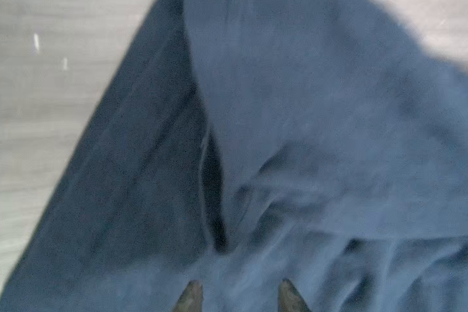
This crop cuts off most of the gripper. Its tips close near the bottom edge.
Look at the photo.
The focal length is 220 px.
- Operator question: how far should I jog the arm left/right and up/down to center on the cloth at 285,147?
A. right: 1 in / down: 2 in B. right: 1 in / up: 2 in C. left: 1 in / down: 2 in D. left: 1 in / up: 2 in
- B
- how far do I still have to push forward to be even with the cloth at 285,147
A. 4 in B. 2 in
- B
